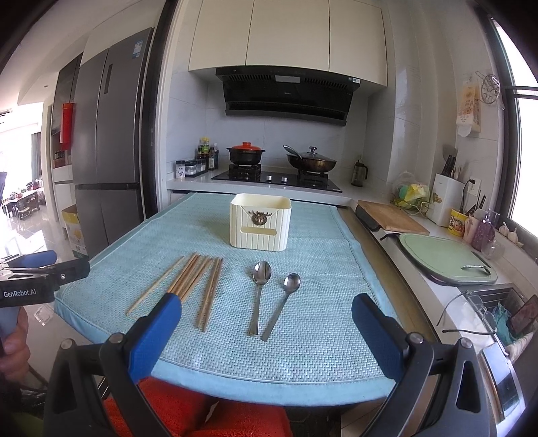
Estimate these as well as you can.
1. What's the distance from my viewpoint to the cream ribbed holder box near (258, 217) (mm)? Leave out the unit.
532
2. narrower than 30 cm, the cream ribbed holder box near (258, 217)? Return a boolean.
true
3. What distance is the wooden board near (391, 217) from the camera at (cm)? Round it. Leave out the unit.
69
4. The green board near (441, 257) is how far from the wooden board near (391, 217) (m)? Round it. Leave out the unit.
0.29
